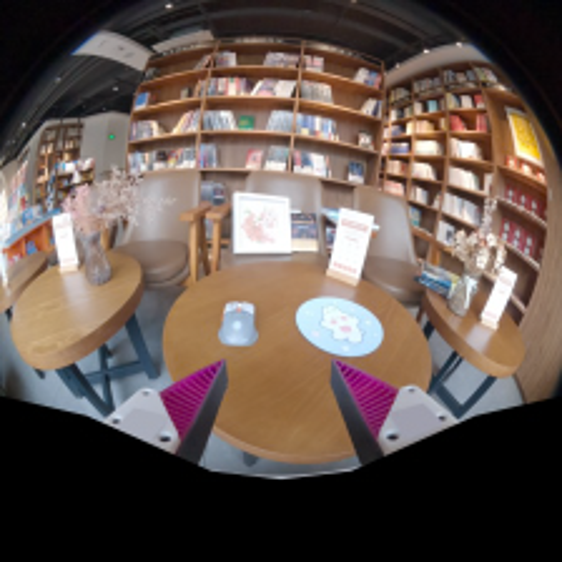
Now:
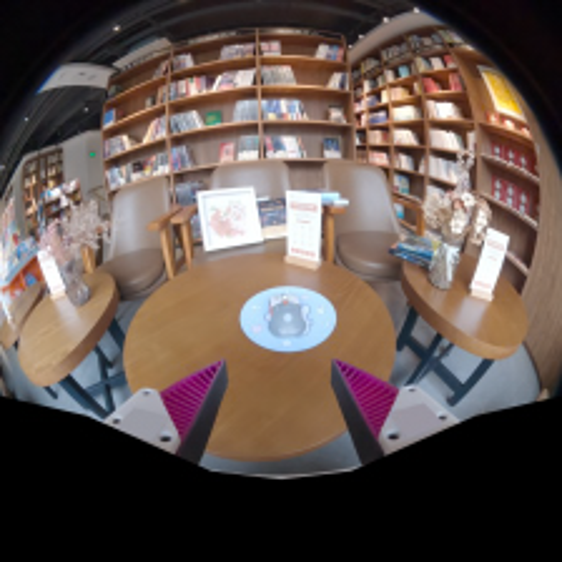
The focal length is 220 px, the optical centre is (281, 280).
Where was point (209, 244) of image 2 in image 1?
[239, 246]
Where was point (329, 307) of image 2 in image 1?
[375, 320]
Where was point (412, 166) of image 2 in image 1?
[426, 200]
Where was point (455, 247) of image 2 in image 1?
[474, 280]
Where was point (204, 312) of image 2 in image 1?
[256, 311]
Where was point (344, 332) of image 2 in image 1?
[390, 343]
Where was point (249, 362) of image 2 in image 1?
[313, 364]
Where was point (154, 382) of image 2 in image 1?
hidden
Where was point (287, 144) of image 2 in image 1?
[315, 161]
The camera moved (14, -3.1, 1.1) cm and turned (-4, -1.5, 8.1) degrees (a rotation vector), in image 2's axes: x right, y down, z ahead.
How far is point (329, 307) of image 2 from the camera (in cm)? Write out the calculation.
Match in image 1: (375, 320)
Lens distortion: too large to triangulate
Estimated depth ≈ 47.8 cm
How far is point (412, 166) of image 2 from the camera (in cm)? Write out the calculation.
Match in image 1: (426, 200)
Lens distortion: too large to triangulate
Estimated depth ≈ 226.9 cm
